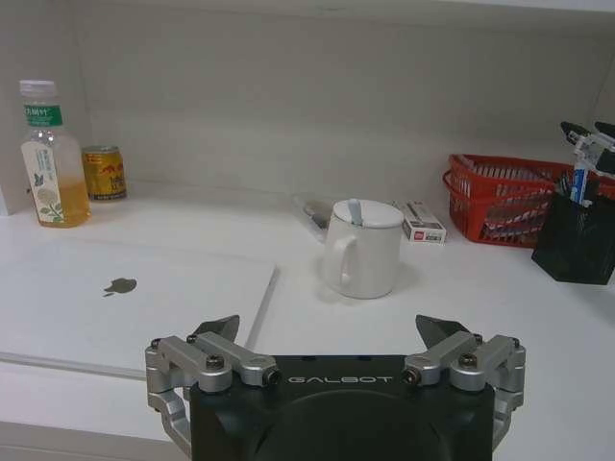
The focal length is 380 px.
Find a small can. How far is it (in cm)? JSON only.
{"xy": [102, 173], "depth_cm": 64.5}
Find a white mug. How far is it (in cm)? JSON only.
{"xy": [365, 250], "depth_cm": 42.3}
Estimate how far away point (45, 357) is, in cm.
31.5
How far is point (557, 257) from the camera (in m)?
0.525
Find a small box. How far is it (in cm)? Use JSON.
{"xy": [422, 224], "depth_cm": 62.5}
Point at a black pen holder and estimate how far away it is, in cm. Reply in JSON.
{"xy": [576, 241], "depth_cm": 50.5}
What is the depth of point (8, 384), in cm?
29.8
